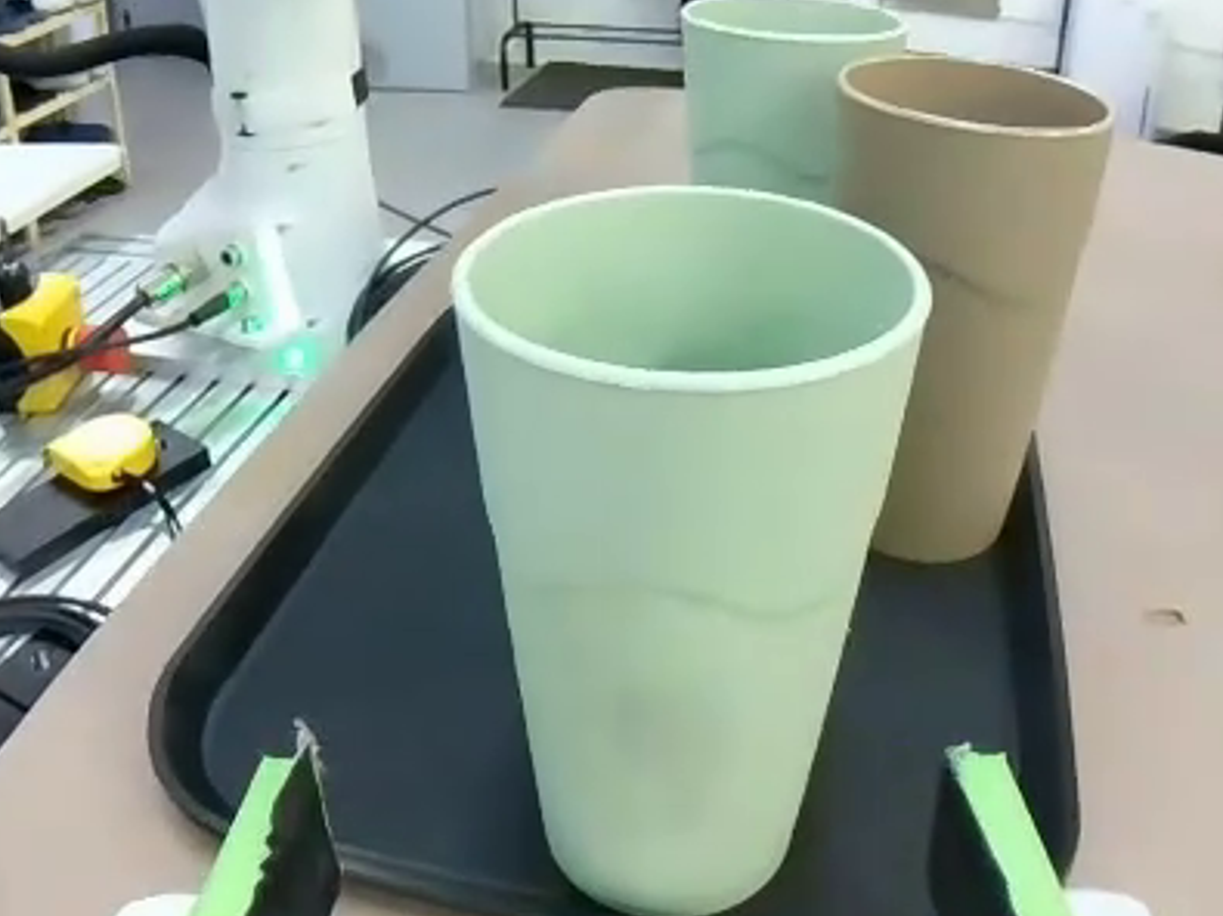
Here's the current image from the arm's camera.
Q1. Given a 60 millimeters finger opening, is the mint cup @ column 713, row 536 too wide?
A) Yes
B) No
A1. A

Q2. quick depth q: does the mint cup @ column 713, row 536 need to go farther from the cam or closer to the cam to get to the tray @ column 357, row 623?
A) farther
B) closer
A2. A

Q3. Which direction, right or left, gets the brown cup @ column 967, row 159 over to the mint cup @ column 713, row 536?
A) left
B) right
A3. A

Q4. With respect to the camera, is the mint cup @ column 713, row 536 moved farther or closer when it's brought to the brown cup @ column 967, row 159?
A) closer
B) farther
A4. B

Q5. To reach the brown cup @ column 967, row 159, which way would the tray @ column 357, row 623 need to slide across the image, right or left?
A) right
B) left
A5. A

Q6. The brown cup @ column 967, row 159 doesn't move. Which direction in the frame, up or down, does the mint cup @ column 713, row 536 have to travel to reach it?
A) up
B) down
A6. A

